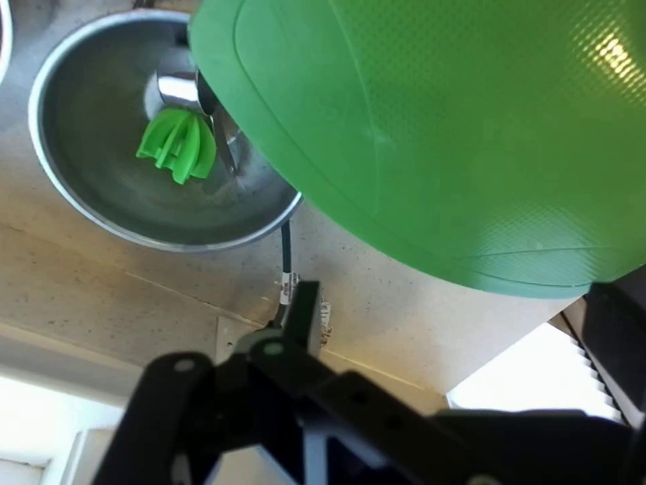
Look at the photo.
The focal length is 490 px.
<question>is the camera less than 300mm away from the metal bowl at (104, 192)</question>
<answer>no</answer>
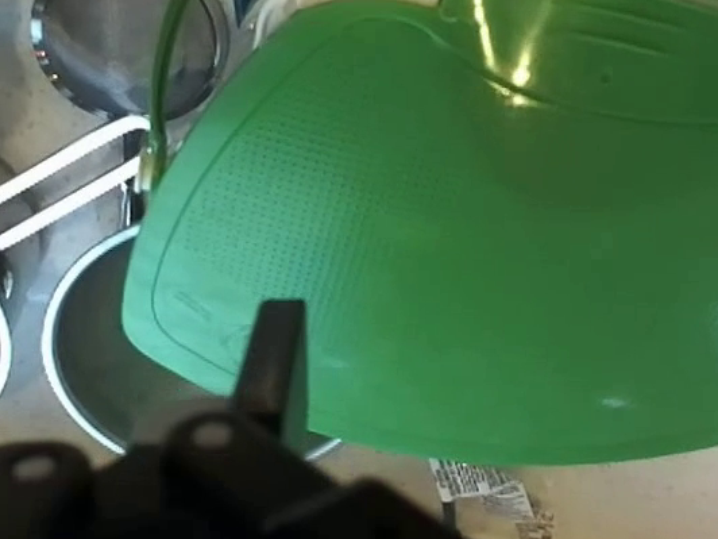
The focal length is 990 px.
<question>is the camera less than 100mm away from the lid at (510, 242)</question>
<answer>no</answer>
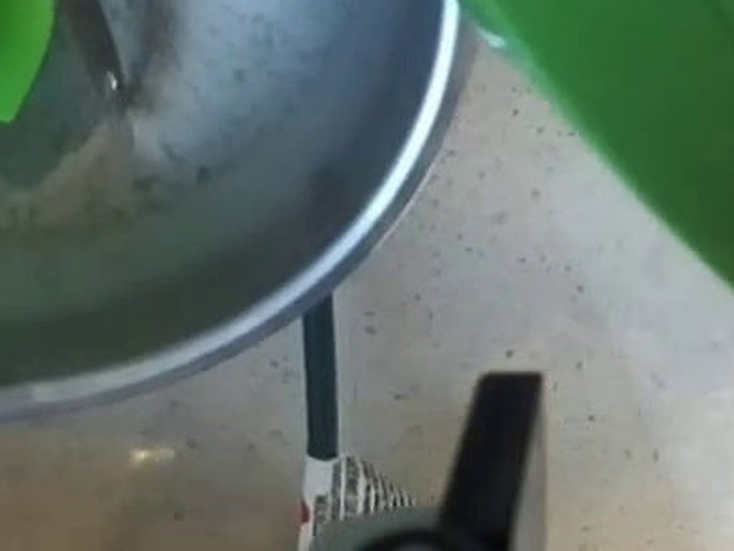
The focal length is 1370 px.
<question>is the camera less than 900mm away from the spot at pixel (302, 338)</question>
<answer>yes</answer>
